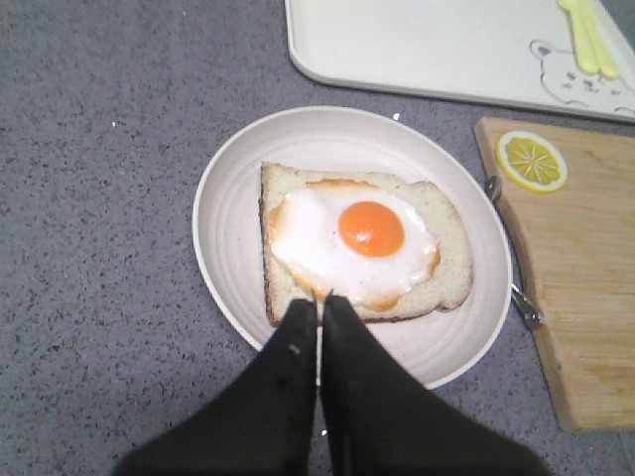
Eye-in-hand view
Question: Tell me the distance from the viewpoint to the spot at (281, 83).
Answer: About 14.9 in.

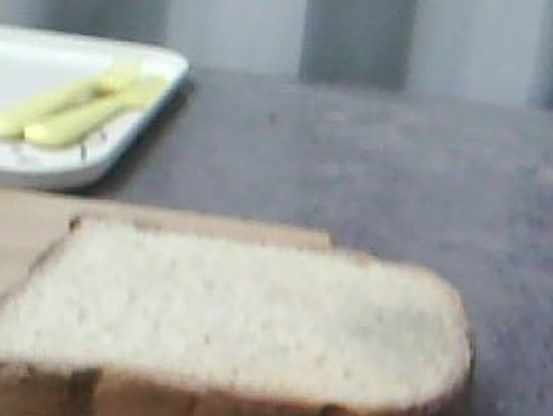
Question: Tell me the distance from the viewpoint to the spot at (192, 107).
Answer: About 25.3 in.

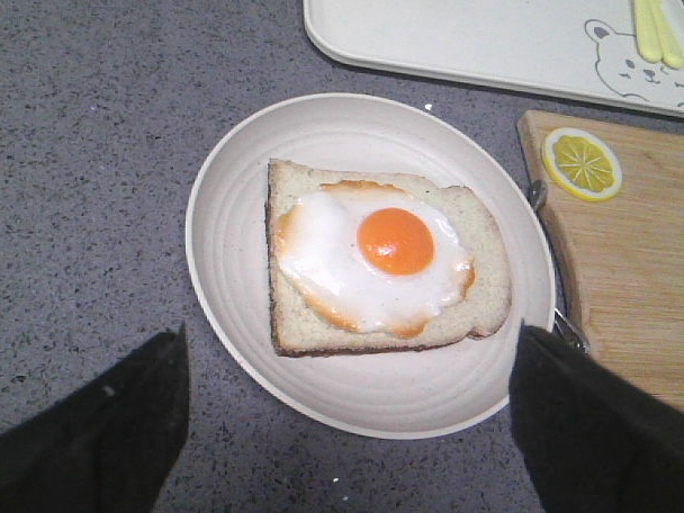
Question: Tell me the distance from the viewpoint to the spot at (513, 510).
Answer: About 10.4 in.

